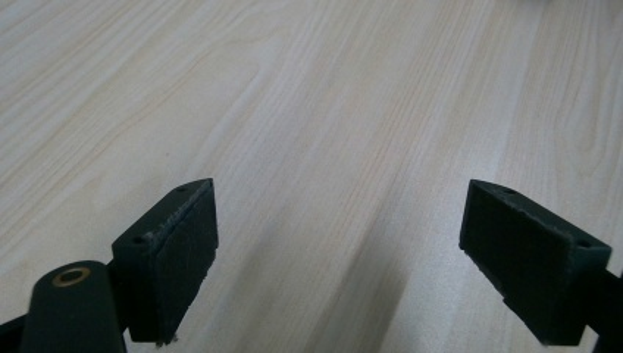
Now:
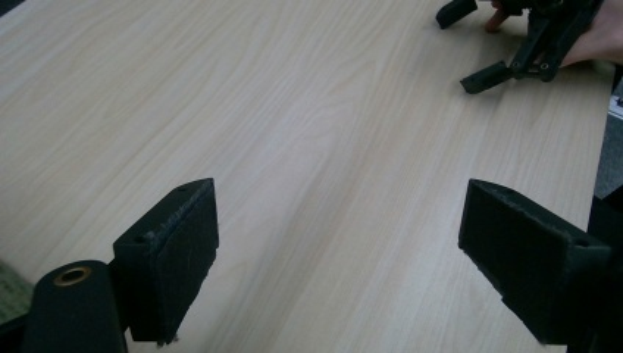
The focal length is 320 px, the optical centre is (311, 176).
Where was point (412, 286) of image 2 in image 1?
[427, 302]
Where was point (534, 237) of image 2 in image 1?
on the gripper
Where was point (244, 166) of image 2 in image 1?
[113, 92]
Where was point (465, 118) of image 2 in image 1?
[500, 13]
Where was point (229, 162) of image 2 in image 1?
[87, 86]
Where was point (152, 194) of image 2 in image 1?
out of view
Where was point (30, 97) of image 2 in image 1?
out of view
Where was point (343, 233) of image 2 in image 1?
[291, 204]
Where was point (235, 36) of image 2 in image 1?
out of view
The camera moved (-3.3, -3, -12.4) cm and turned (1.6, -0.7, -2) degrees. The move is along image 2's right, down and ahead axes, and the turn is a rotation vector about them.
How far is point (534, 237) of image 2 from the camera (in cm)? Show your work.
In image 1: it moves with the camera, so can't triangulate
Depth ≈ 7.0 cm
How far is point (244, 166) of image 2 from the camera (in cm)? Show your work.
In image 1: (113, 92)
Lens distortion: small
Without the rotation = (113, 92) rotated by (-1.6, 0.7, 2) degrees = (123, 95)
Disparity in x = 123 - 244 = -121 px
Pixels from centre = 123 - 311 = -188 px
Depth = (focal length * move right - pixels from centre * move ahead) / disparity = (320 * (-3.3) - (-188) * (-12.4)) / (-121) = (-1056 - 2331.2) / (-121) = -3387.2 / (-121) = 28.0 cm
